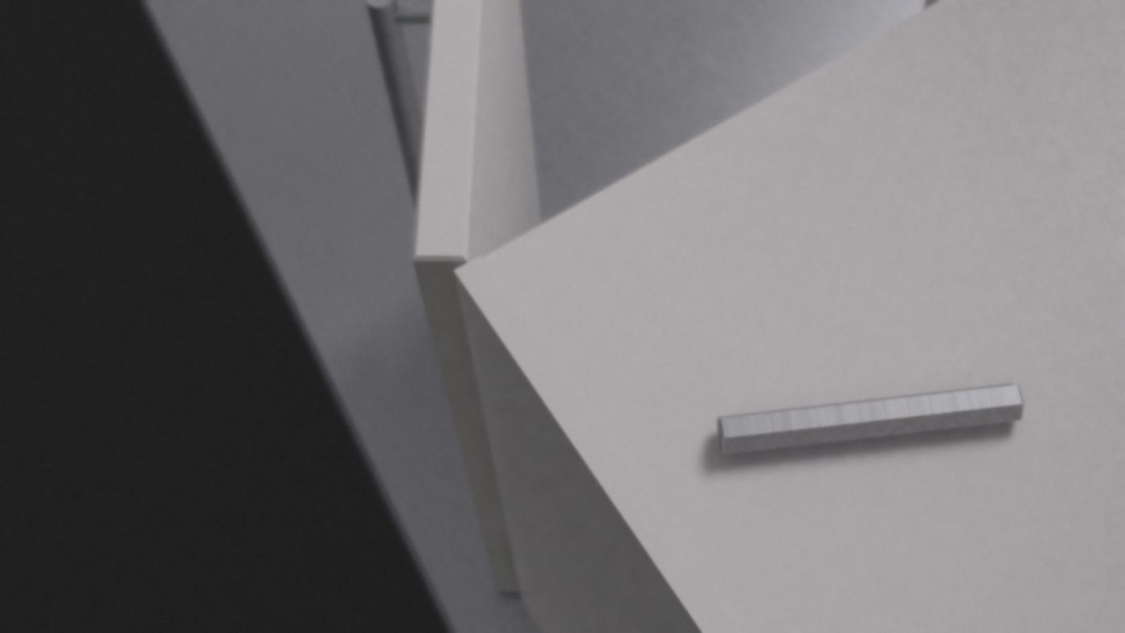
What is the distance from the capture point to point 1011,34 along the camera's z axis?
16.95 inches

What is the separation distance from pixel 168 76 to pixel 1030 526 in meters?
1.317

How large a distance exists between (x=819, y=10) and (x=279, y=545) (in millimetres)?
738

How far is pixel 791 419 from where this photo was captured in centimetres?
37.3

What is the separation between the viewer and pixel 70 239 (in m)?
1.477

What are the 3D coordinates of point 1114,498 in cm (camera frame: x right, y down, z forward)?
(12.8, 4.2, 37.0)

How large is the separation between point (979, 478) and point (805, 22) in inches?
18.00

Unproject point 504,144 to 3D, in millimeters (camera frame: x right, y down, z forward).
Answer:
(-19, -57, 522)

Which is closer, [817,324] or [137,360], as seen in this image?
[817,324]

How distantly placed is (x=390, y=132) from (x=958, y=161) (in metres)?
0.407

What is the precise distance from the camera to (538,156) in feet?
2.501

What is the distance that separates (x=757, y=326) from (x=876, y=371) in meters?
0.031

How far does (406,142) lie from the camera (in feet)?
2.013

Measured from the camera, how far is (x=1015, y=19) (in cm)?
43.3

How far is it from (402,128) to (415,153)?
18 millimetres

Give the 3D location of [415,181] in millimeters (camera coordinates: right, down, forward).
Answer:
(-59, -54, 639)

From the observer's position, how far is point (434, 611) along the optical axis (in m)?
1.304

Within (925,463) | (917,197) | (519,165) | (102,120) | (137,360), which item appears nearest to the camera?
(925,463)

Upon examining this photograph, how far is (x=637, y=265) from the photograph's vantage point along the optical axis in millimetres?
403

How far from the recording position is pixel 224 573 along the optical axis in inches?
52.19

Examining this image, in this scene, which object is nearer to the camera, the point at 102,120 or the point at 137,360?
the point at 137,360

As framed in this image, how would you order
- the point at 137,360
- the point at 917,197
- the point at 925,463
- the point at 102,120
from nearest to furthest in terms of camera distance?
1. the point at 925,463
2. the point at 917,197
3. the point at 137,360
4. the point at 102,120

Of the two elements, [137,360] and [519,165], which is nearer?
[519,165]
